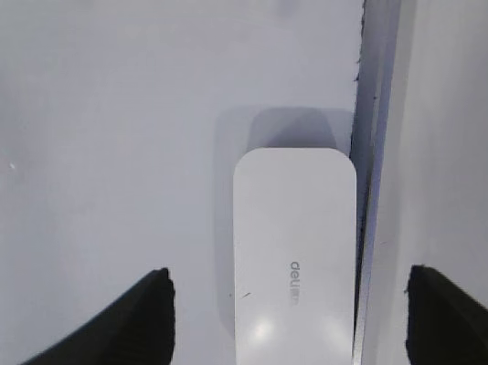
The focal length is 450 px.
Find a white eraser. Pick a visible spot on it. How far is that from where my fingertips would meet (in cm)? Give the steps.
Where the fingertips would meet: pixel (290, 296), depth ≈ 12.1 cm
White eraser: pixel (293, 193), depth ≈ 22.5 cm
Forward = object depth − fingertip depth = 22.5 − 12.1 = 10.4 cm
Right of the fingertips ≈ 0.1 cm
Down from the fingertips ≈ -3.0 cm
Straight-line distance = √(forward² + right² + down²) = √(10.4² + 0.1² + (-3.0)²) = 10.8 cm
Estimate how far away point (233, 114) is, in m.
0.25
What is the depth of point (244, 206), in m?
0.23
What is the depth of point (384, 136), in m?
0.26
